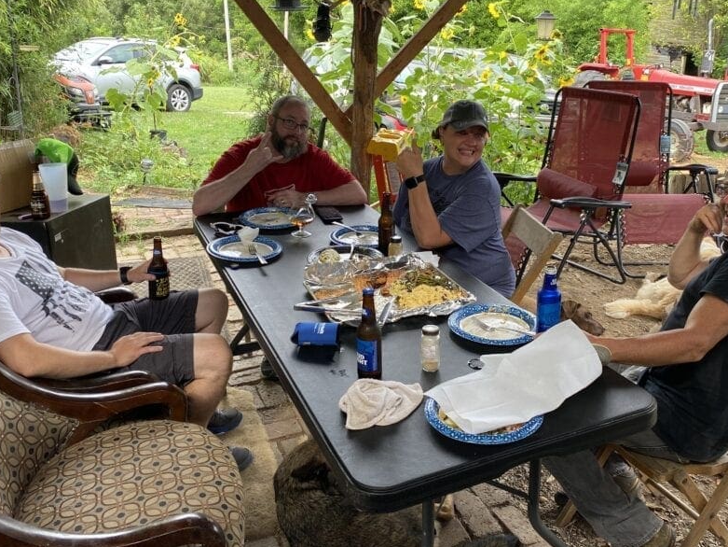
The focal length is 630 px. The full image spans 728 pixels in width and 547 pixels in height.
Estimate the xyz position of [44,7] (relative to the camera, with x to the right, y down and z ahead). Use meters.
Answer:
(-3.03, -2.53, 6.07)

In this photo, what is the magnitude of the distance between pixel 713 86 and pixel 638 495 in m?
7.84

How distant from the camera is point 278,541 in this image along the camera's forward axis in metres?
2.13

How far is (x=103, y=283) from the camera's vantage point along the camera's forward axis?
261 cm

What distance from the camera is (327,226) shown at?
2.85 meters

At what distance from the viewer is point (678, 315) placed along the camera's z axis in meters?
2.02

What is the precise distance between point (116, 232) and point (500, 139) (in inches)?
122

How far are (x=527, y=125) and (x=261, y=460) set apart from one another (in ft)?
12.4

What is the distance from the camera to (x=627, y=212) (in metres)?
4.31

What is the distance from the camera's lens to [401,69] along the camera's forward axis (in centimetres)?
410

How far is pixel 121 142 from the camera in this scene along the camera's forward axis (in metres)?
6.96

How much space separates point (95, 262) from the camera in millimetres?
3575

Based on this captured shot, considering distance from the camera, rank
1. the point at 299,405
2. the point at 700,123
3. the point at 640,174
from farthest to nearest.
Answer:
the point at 700,123, the point at 640,174, the point at 299,405

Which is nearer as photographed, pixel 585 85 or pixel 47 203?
pixel 47 203

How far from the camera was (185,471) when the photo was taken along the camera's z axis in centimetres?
169

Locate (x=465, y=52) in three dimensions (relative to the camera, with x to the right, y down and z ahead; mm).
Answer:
(864, -1873, 5272)

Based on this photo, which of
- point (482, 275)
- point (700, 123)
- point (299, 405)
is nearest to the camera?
point (299, 405)

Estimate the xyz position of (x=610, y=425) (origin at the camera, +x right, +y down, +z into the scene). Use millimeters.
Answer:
(548, 336, 1394)

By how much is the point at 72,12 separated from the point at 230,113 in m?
4.65

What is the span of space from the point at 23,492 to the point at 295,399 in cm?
80

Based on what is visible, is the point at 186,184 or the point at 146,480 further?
the point at 186,184

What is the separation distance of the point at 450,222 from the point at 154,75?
471 cm

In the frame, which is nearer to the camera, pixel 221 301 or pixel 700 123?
pixel 221 301
